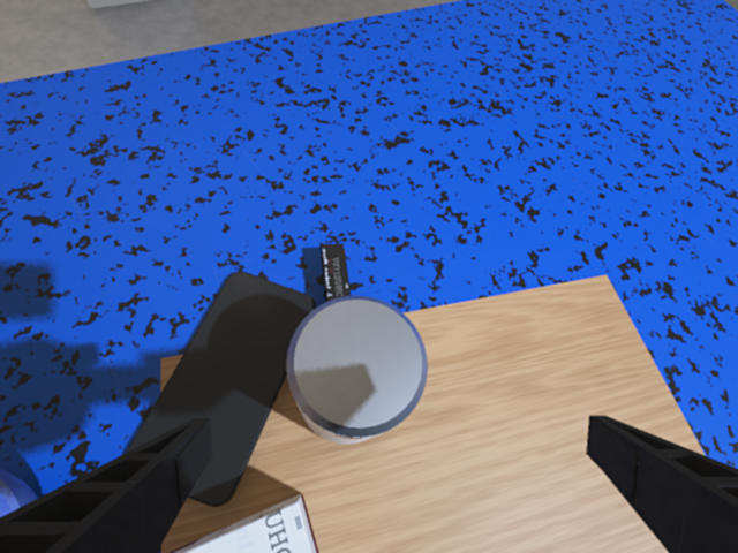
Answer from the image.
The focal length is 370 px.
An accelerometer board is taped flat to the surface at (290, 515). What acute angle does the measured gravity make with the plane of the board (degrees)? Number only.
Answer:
90
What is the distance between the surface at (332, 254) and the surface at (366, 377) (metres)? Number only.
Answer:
0.143
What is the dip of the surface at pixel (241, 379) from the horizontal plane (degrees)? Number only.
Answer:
0
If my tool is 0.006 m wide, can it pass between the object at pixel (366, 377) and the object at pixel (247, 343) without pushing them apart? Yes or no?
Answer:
yes
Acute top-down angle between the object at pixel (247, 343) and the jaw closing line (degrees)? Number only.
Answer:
71
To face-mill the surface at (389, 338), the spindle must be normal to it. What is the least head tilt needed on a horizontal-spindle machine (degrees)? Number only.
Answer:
90
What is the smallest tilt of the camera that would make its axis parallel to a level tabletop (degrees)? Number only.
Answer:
63
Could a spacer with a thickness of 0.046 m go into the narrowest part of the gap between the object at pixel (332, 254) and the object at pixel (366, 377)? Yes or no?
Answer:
no
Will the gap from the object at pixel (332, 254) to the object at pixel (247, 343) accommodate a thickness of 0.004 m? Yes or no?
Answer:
yes
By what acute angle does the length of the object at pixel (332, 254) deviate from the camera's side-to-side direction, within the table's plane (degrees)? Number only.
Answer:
82
